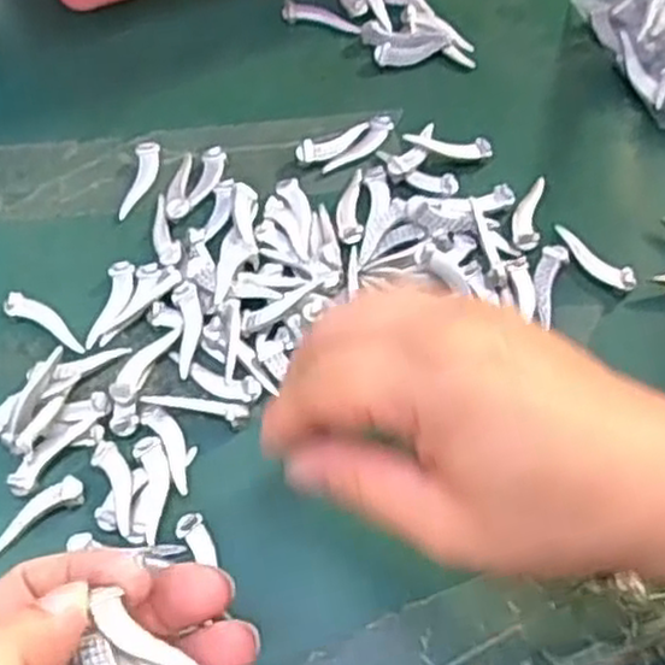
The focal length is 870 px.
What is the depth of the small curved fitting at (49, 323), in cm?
34.1
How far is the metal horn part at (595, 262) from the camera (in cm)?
34.7
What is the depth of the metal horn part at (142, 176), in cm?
37.5
